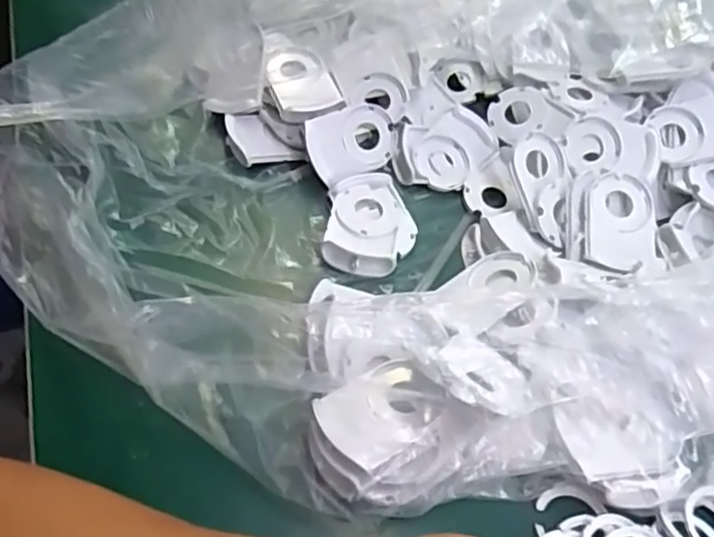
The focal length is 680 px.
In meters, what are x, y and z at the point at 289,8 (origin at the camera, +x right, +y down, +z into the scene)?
(-0.067, -0.258, 0.671)

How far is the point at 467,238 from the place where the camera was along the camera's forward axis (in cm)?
56.2

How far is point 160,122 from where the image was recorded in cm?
59.0

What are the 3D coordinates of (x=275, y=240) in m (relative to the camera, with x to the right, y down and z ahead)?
(-0.064, -0.022, 0.530)

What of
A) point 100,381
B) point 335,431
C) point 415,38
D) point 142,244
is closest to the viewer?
point 335,431

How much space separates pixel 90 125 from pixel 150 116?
6.0cm

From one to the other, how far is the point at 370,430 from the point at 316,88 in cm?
32.8

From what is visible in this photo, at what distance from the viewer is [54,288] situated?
47.7 cm

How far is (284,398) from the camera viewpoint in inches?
17.45

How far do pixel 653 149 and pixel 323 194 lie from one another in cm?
28.9

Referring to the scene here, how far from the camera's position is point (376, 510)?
401mm

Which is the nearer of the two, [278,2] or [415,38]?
[415,38]

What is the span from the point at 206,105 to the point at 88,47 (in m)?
0.106

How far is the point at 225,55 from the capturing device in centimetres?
63.7

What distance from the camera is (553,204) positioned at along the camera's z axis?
560 millimetres

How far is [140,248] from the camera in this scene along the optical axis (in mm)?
512

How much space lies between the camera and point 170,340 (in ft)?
1.386

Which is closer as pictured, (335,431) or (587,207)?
(335,431)

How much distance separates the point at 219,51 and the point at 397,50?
169 mm

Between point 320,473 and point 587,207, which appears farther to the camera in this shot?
point 587,207

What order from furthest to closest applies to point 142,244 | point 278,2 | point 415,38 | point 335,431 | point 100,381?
point 278,2
point 415,38
point 142,244
point 100,381
point 335,431

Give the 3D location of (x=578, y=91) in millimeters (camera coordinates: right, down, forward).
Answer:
(208, -167, 636)

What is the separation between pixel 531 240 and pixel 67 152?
38.4 cm
